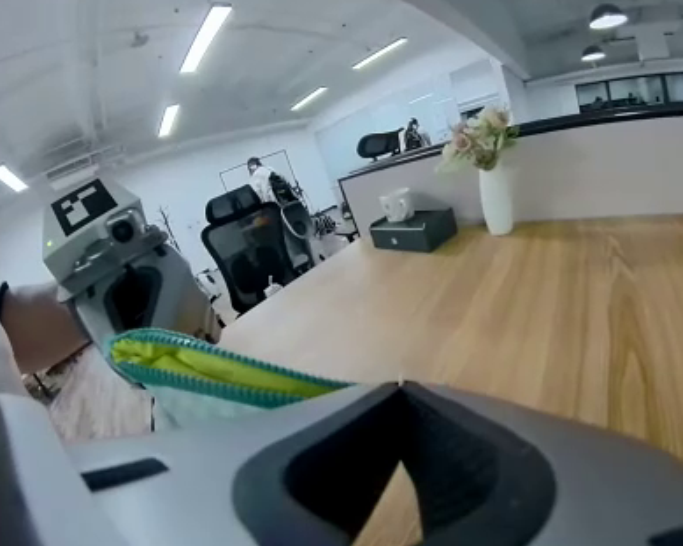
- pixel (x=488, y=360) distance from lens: 0.30 m.
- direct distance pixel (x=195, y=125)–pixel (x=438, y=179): 5.85 m.
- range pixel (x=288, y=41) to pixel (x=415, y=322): 4.71 m.
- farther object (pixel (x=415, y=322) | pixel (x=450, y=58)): Pixel (x=450, y=58).
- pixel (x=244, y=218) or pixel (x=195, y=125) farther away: Pixel (x=195, y=125).
